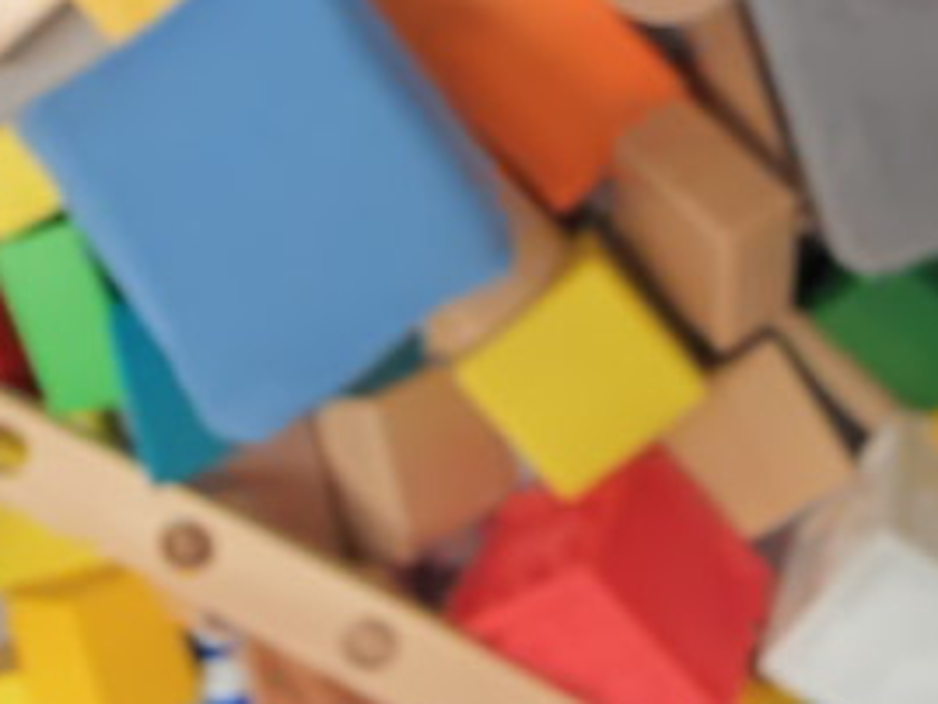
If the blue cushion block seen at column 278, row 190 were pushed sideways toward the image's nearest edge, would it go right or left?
left
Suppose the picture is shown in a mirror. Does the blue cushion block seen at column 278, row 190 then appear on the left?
no
